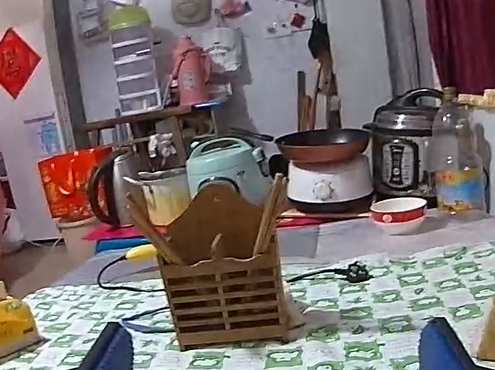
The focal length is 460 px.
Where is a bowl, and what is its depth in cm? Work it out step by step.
Position in the image: (401, 216)
Endpoints: (370, 216), (424, 216)
Span in the image = 424 - 370 = 54 px
Real span ≈ 11.4 cm
Depth = focal length × real span / span in the image = 460 × 11.4 / 54 = 97.1 cm
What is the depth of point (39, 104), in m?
2.428
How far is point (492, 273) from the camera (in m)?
0.630
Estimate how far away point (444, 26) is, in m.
1.160
